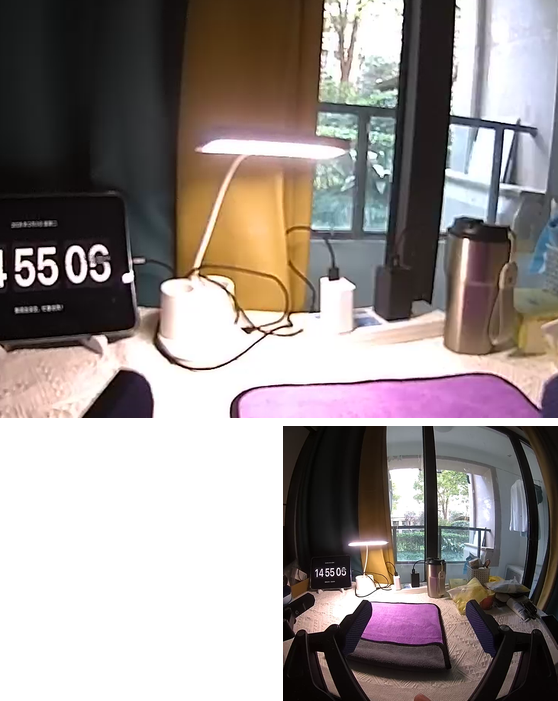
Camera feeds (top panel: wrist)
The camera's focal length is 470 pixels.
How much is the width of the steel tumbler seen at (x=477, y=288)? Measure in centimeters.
8.2 cm
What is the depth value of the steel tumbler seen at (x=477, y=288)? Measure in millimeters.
542 mm
